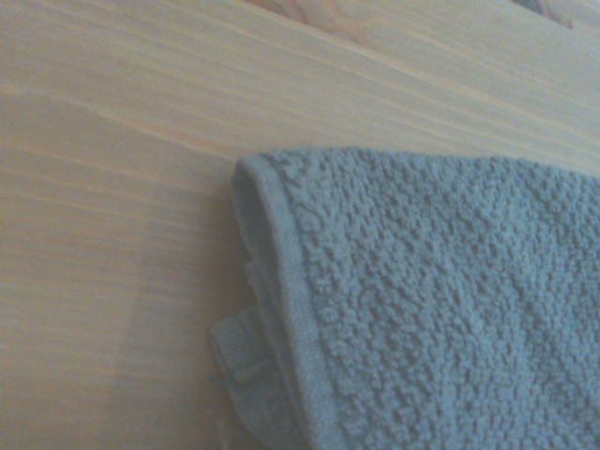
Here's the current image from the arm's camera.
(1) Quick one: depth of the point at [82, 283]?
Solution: 136 mm.
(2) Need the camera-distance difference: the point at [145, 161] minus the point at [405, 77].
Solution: -51 mm.
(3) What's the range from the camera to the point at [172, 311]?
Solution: 144 mm.
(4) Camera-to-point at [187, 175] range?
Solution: 153 mm.
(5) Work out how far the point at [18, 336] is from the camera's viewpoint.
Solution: 128 mm.
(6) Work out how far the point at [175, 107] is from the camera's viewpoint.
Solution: 156 mm.
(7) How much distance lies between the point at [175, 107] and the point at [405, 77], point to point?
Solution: 86 mm.
